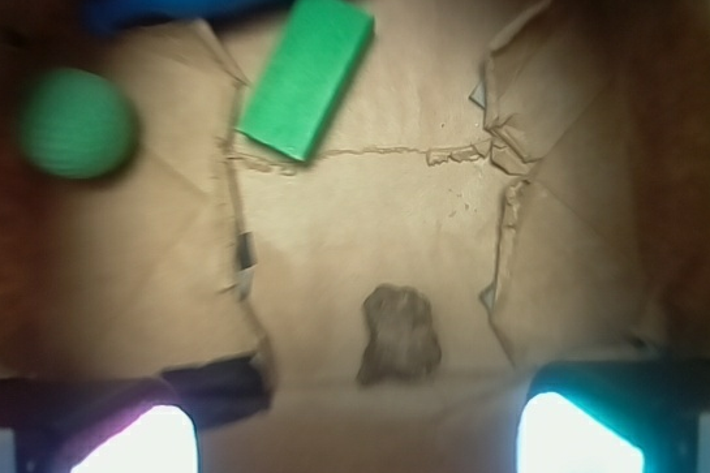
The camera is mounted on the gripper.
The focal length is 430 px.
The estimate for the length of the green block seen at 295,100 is 0.062 m.
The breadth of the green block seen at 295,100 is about 0.029 m.
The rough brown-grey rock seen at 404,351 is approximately 0.023 m in width.
